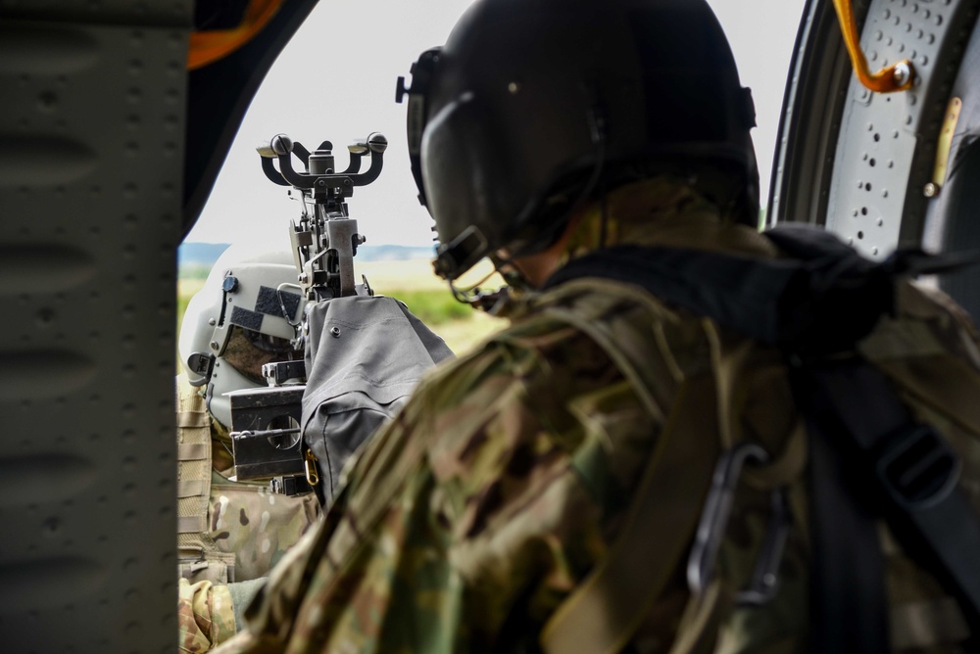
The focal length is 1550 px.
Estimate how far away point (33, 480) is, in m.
1.200
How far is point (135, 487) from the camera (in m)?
1.222
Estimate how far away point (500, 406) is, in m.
1.115
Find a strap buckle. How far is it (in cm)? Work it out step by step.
Pixel: (917, 467)
Opposite edges: (896, 430), (937, 503)
Size in pixels = √((937 − 896)² + (503 − 430)²) = 84 px
Real size ≈ 5.9 cm
Depth = focal length × real size / size in pixels = 1550 × 5.9 / 84 = 108.9 cm
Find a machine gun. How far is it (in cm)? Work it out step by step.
Pixel: (318, 282)
Opposite edges: (273, 488), (332, 147)
Size in pixels = √((332 − 273)² + (488 − 147)²) = 346 px
Real size ≈ 44.6 cm
Depth = focal length × real size / size in pixels = 1550 × 44.6 / 346 = 199.8 cm
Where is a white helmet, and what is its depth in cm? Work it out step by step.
Pixel: (241, 324)
Opposite edges: (208, 408), (274, 252)
Size in pixels = √((274 − 208)² + (408 − 252)²) = 169 px
Real size ≈ 26.9 cm
Depth = focal length × real size / size in pixels = 1550 × 26.9 / 169 = 246.7 cm
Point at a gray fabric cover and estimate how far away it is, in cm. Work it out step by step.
Pixel: (359, 374)
Opposite edges: (323, 499), (392, 298)
Size in pixels = √((392 − 323)² + (499 − 298)²) = 213 px
Real size ≈ 25.9 cm
Depth = focal length × real size / size in pixels = 1550 × 25.9 / 213 = 188.5 cm
